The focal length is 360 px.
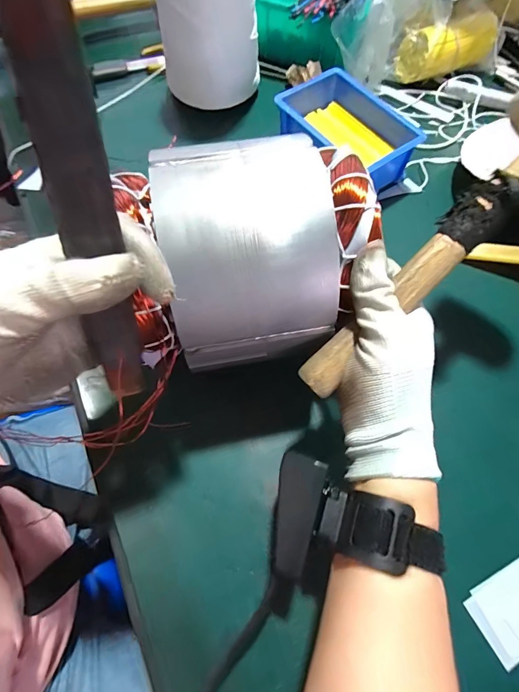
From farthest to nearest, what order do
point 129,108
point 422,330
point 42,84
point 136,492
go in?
point 129,108 > point 136,492 > point 422,330 > point 42,84

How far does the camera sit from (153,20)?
0.523 meters

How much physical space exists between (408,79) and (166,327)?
0.485m

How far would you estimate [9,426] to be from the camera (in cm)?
48.3

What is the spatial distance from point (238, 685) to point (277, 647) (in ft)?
0.109

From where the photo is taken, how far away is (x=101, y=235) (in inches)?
6.58

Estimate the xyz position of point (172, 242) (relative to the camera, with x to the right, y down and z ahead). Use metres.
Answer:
(-0.052, -0.061, 0.217)

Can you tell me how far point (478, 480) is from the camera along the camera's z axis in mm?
295

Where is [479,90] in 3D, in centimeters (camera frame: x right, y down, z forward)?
(27.7, -32.1, 45.9)

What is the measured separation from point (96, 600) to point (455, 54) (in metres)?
0.896

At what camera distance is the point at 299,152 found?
0.231 m

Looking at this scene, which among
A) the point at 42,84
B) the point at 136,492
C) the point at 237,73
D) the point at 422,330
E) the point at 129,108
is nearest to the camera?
the point at 42,84

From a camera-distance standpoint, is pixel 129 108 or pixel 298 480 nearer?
pixel 298 480

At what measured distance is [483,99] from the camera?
18.03 inches

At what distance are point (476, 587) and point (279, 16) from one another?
2.066ft

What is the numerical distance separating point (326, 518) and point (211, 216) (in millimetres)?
194

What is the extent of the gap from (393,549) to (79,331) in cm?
20.9

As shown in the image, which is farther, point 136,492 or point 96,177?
point 136,492

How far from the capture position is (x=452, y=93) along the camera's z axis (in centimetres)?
46.9

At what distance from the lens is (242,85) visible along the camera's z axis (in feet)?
1.480

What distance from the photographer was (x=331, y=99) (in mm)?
432

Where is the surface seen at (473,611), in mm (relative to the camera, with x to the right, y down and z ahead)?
(152, 189, 251)

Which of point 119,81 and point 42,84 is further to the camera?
point 119,81
